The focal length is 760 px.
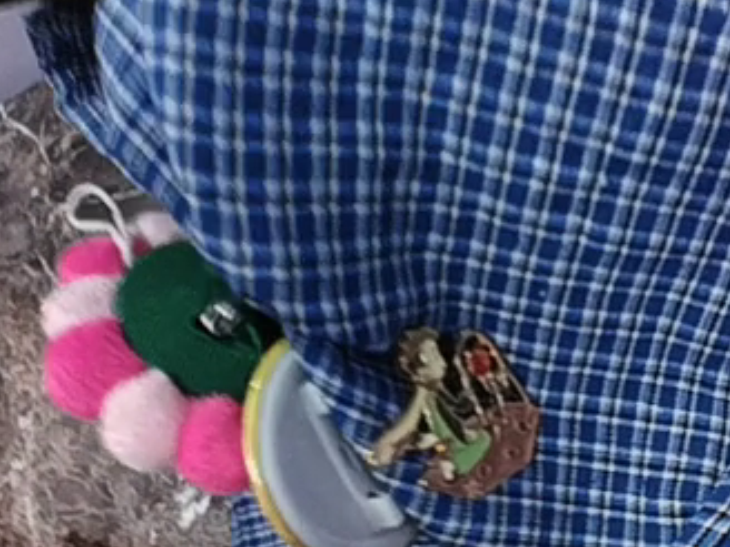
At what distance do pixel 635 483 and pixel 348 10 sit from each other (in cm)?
10.6

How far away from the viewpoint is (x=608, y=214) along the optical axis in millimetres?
122

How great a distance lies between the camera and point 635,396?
0.461 feet

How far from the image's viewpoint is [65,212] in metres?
0.47

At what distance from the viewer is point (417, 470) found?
0.14m

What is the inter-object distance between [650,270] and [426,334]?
0.04m

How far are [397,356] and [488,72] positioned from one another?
5.4 cm

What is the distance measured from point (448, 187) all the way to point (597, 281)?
0.105 ft

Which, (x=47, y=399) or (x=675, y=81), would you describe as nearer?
(x=675, y=81)

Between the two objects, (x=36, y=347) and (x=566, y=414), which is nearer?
(x=566, y=414)

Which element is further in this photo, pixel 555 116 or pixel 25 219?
pixel 25 219

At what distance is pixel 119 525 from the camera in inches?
11.80

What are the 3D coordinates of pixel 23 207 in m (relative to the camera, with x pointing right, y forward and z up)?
(-0.238, 0.493, 0.042)

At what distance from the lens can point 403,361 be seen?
137mm

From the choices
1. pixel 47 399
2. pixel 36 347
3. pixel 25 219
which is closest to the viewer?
pixel 47 399

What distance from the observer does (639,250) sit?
0.12 meters

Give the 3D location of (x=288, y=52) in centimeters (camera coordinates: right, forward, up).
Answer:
(-1.2, 10.9, 3.2)

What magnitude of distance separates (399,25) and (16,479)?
12.26 inches

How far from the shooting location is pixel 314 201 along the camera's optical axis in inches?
4.69

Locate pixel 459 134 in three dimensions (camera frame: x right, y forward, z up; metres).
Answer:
(0.015, 0.118, 0.022)

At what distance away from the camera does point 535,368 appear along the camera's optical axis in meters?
0.14

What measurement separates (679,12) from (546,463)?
9.0 centimetres

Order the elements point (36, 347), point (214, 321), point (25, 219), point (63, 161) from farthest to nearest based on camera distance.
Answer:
point (63, 161) → point (25, 219) → point (36, 347) → point (214, 321)
